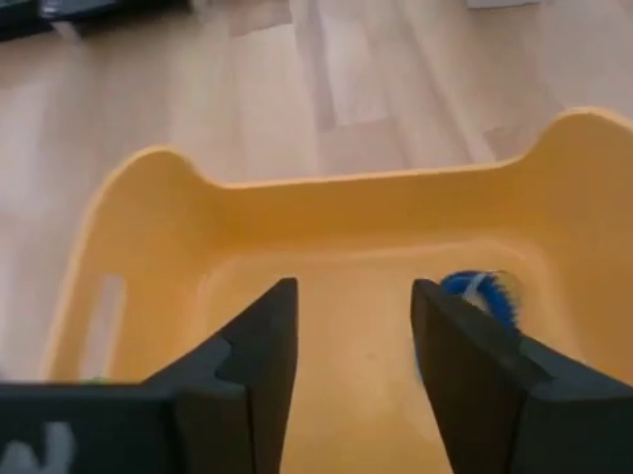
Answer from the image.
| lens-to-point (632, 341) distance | 155 mm |
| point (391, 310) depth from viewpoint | 205 mm |
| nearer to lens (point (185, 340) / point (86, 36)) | point (185, 340) |
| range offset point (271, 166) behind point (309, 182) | 71 mm |
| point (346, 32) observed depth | 300 mm |
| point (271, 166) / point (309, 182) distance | 77 mm |
